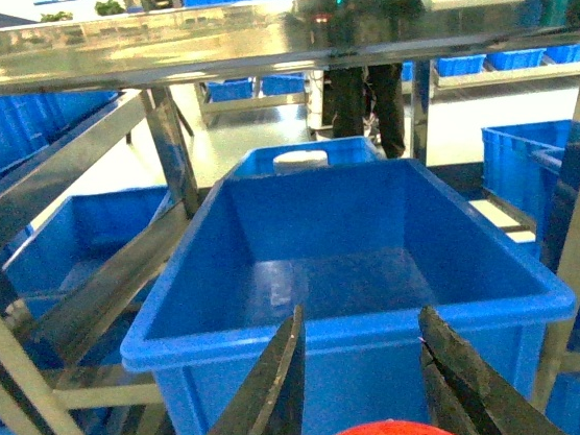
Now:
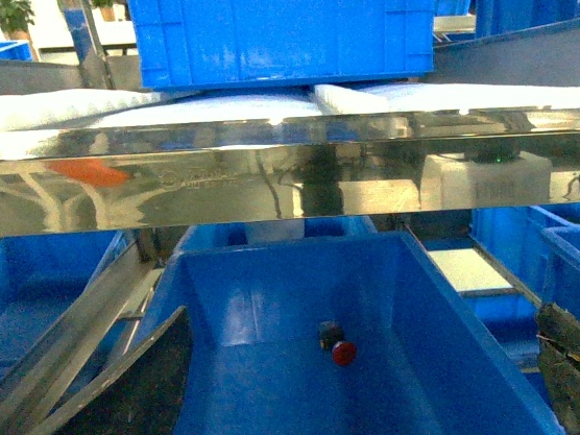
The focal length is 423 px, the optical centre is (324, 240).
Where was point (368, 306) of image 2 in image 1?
[383, 225]
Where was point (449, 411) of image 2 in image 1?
[445, 285]
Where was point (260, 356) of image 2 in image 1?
[291, 269]
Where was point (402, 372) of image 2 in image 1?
[411, 274]
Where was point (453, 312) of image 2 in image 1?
[445, 199]
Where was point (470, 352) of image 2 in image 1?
[457, 222]
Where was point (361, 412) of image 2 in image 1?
[376, 300]
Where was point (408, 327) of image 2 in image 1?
[416, 235]
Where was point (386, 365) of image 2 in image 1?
[398, 270]
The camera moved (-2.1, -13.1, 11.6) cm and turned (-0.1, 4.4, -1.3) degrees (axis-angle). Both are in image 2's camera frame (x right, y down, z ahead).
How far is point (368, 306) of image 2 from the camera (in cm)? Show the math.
In image 1: (383, 225)
Lens distortion: small
Corrected for the turn = (383, 225) rotated by (0.1, -4.4, 1.3) degrees = (351, 225)
Shift in y = 225 − 306 = -81 px
Pixels from centre = 225 − 240 = -15 px
Depth = (focal length × move down − pixels from centre × move ahead) / shift = (423 × (-13.1) − (-15) × 11.6) / (-81) = (-5541.3 − (-174)) / (-81) = -5367.3 / (-81) = 66.3 cm
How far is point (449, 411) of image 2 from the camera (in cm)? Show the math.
In image 1: (445, 285)
Lens distortion: small
Corrected for the turn = (445, 285) rotated by (0.1, -4.4, 1.3) degrees = (410, 286)
Shift in y = 286 − 411 = -125 px
Pixels from centre = 286 − 240 = 46 px
Depth = (focal length × move down − pixels from centre × move ahead) / shift = (423 × (-13.1) − 46 × 11.6) / (-125) = (-5541.3 − 533.6) / (-125) = -6074.9 / (-125) = 48.6 cm
